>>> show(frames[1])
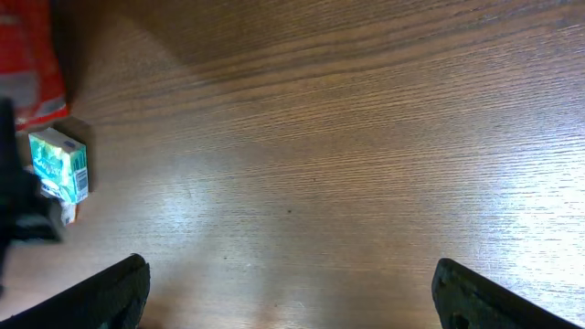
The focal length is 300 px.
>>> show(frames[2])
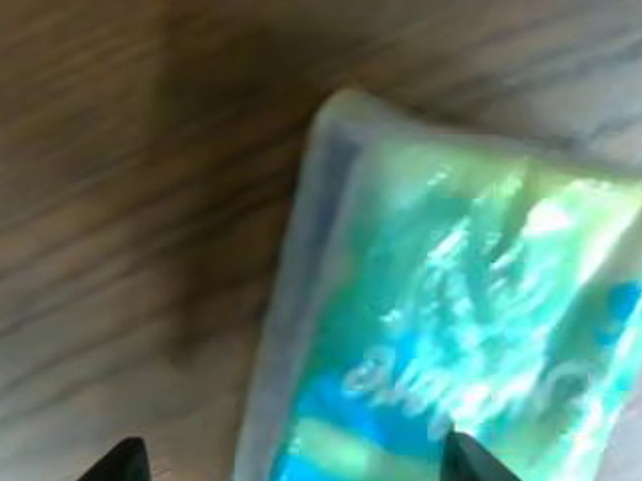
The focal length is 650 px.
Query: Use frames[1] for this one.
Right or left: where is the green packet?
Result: Left.
